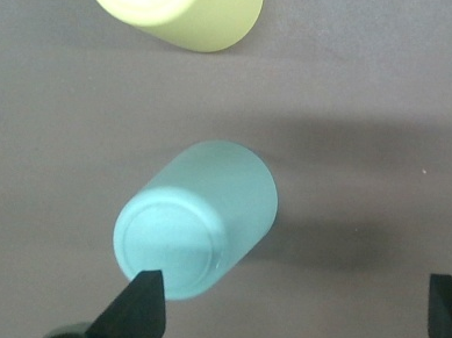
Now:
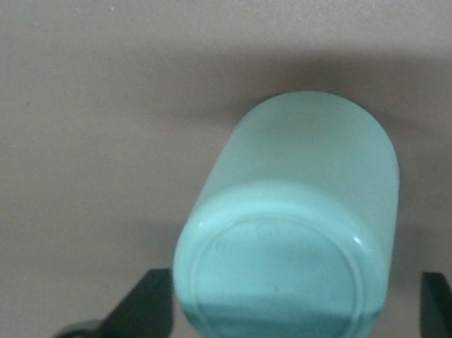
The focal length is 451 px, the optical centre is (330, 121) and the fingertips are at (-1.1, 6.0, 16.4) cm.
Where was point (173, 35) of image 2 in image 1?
[131, 105]
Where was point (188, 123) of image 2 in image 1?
[140, 160]
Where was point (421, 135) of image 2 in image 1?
[290, 168]
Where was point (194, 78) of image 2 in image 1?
[144, 131]
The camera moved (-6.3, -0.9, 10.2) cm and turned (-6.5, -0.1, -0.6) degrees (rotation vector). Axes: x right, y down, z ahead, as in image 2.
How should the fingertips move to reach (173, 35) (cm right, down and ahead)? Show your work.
Match in image 1: (131, 105)
Lens distortion: small
Without the rotation = (131, 105) rotated by (6.5, 0.1, 0.6) degrees = (130, 51)
Parallax in x = 130 - 173 = -43 px
Pixels from centre = 130 - 330 = -200 px
Depth = (focal length * move right - pixels from centre * move ahead) / parallax = (451 * (-6.3) - (-200) * 10.2) / (-43) = (-2841.3 - (-2040)) / (-43) = -801.3 / (-43) = 18.6 cm
Right of the camera = (x - centre x) * depth / focal length = (173 - 330) * 18.6 / 451 = -6.5 cm
Down from the camera = (y - centre y) * depth / focal length = (35 - 121) * 18.6 / 451 = -3.5 cm
From the fingertips = (right, down, depth) - fingertips = (-6.5, -3.5, 18.6) - (-1.1, 6.0, 16.4) = (-5.4, -9.5, 2.2) cm
Would the fingertips close on that exact spot? no
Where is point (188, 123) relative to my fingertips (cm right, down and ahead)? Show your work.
Match in image 1: (140, 160)
Lens distortion: small
Without the rotation = (140, 160) rotated by (6.5, 0.1, 0.6) degrees = (141, 107)
Parallax in x = 141 - 188 = -47 px
Pixels from centre = 141 - 330 = -189 px
Depth = (focal length * move right - pixels from centre * move ahead) / parallax = (451 * (-6.3) - (-189) * 10.2) / (-47) = (-2841.3 - (-1927.8)) / (-47) = -913.5 / (-47) = 19.4 cm
Right of the camera = (x - centre x) * depth / focal length = (188 - 330) * 19.4 / 451 = -6.1 cm
Down from the camera = (y - centre y) * depth / focal length = (123 - 121) * 19.4 / 451 = 0.1 cm
From the fingertips = (right, down, depth) - fingertips = (-6.1, 0.1, 19.4) - (-1.1, 6.0, 16.4) = (-5.0, -5.9, 3.0) cm
Would the fingertips close on that exact spot? no
